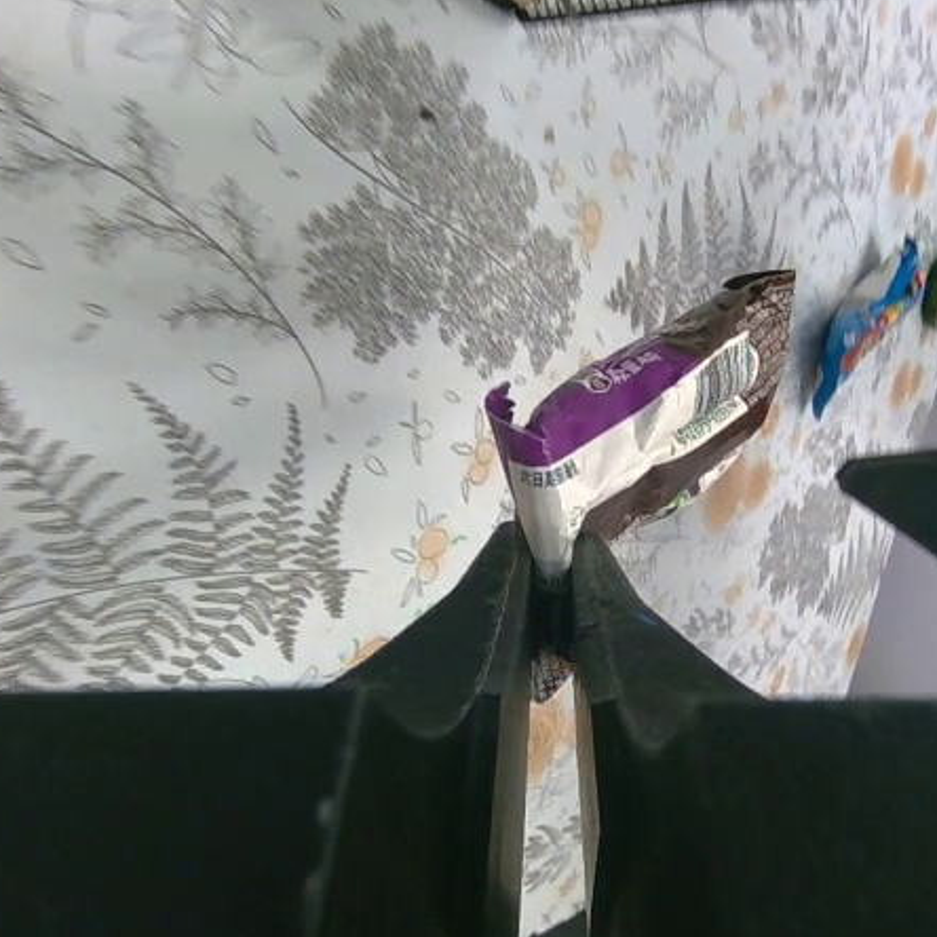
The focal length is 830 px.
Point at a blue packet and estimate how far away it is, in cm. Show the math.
Pixel: (887, 292)
Edges: (840, 306), (878, 339)
Span in pixels = √((878 − 840)² + (339 − 306)²) = 50 px
Physical span ≈ 3.1 cm
Depth = focal length × physical span / span in pixels = 830 × 3.1 / 50 = 51.5 cm
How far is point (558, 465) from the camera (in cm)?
12.8
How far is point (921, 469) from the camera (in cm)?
31.8
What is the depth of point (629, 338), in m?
0.34
